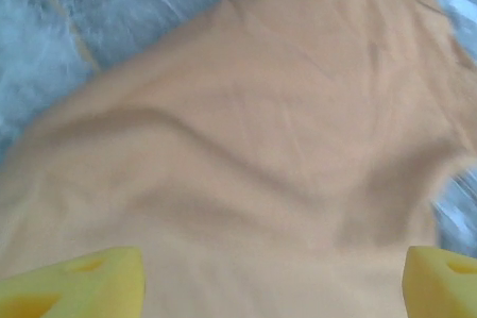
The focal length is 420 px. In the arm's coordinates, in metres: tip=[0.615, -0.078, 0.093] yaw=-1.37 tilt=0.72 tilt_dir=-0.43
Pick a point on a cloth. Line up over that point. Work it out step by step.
Cloth: pixel (273, 150)
Spot straight below the gripper: (185, 226)
Offset right in the picture ≈ 0.037 m
Offset up in the picture ≈ 0.029 m
Picture right, in the arm's axes = (cos(yaw), sin(yaw)) = (cos(-1.37), sin(-1.37)) = (0.199, -0.980)
Picture up, in the arm's axes = (-sin(yaw), cos(yaw)) = (0.980, 0.199)
Move = offset right × picture right + offset up × picture up = 0.037 × (0.199, -0.980) + 0.029 × (0.980, 0.199) = (0.036, -0.030) m
Target = tip + move = (0.615, -0.078) + (0.036, -0.030) = (0.651, -0.108) m
Distance to move = √(0.036² + (-0.030)²) = 0.047 m
Lined up before the move (within 0.02 m)? 0.047 ≥ 0.02, so no
